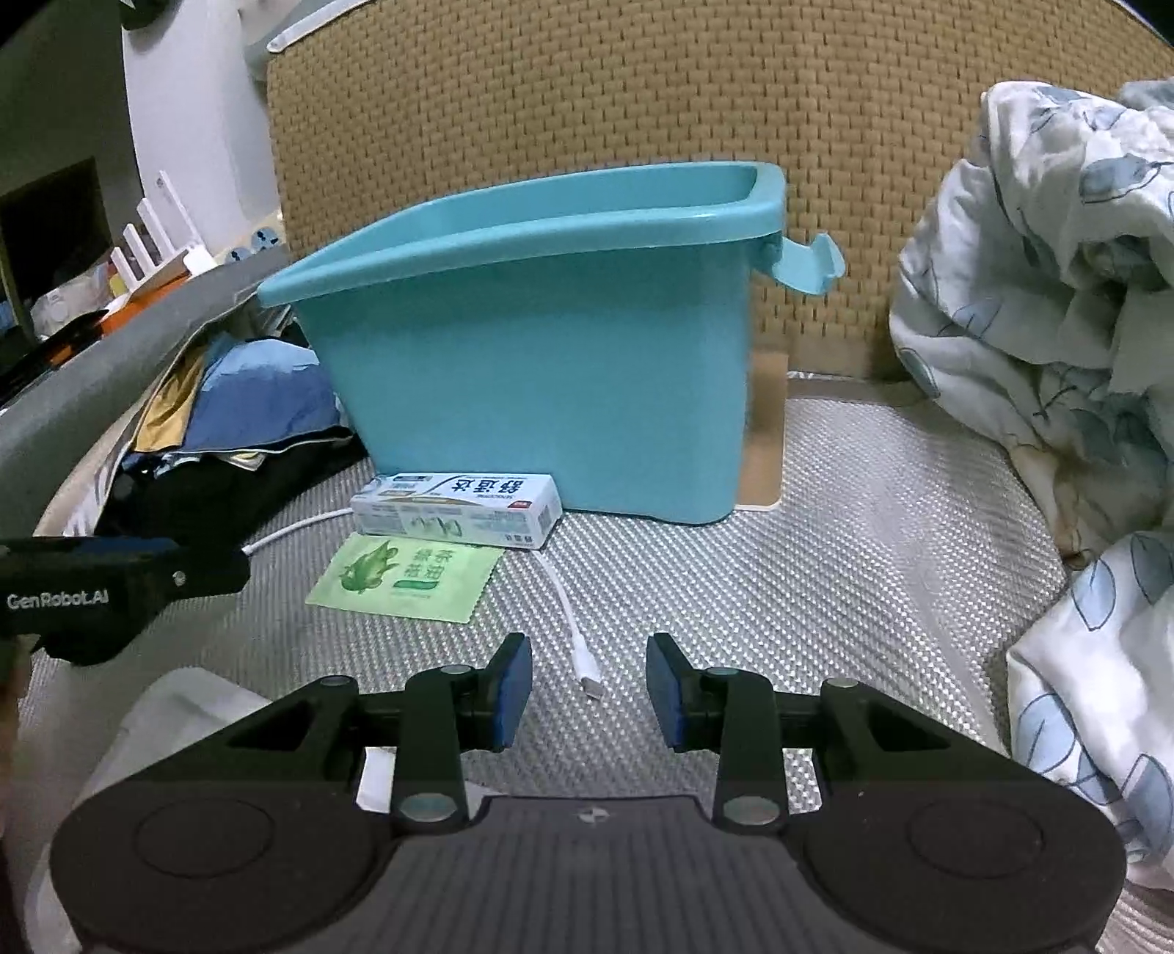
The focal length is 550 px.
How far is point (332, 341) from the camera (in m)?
0.249
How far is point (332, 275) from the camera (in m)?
0.206
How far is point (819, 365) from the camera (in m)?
0.377
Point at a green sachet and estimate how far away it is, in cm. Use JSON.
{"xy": [373, 574], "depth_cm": 27.4}
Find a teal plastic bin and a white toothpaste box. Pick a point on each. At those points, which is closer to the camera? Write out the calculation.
Teal plastic bin: pixel (564, 326), depth ≈ 20.8 cm
White toothpaste box: pixel (454, 508), depth ≈ 26.8 cm
Depths: 20.8 < 26.8
Closer to the camera: teal plastic bin
